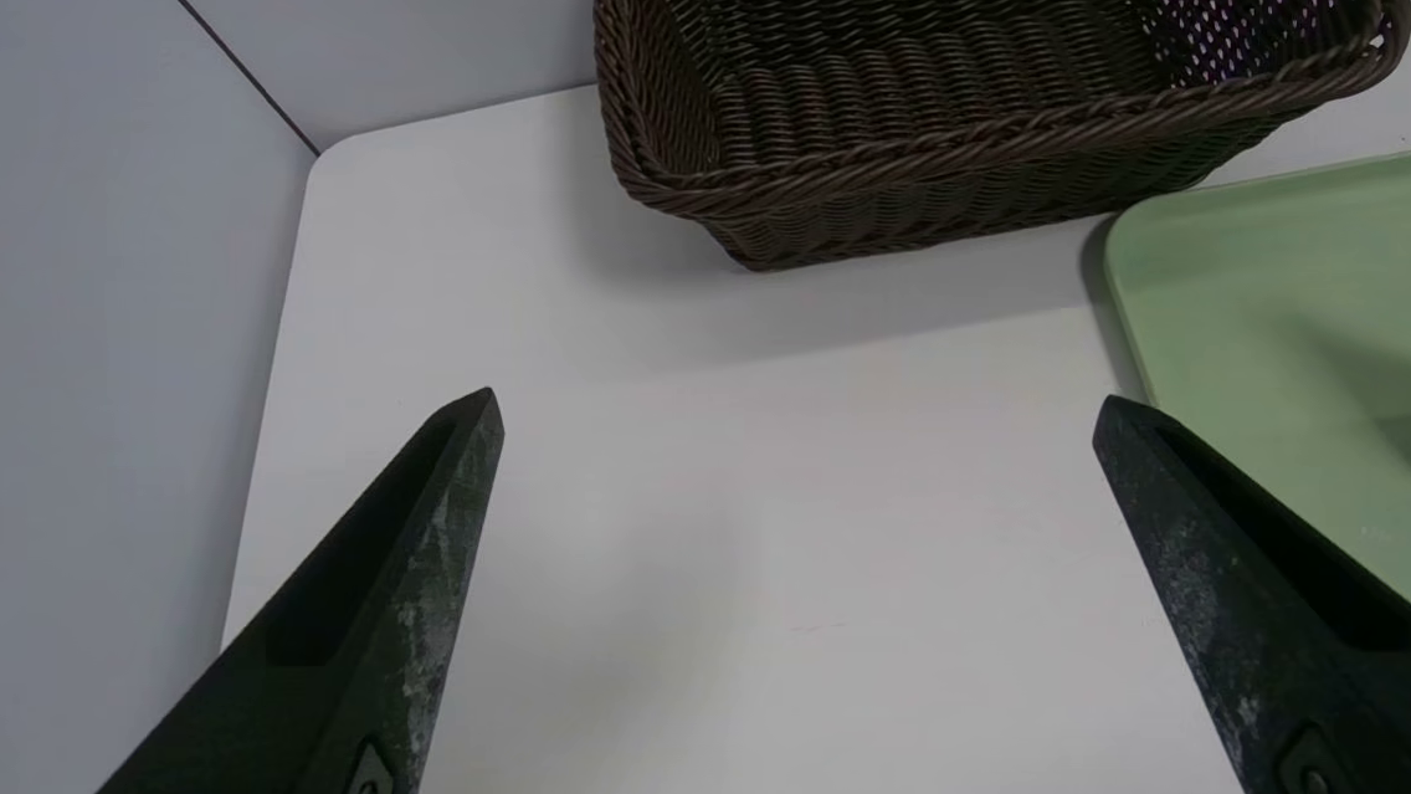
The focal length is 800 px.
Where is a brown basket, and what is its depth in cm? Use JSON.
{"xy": [845, 122], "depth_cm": 42.5}
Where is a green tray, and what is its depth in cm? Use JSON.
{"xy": [1324, 286], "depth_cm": 34.9}
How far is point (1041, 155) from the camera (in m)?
0.29
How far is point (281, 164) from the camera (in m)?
0.48
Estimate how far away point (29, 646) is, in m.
0.30
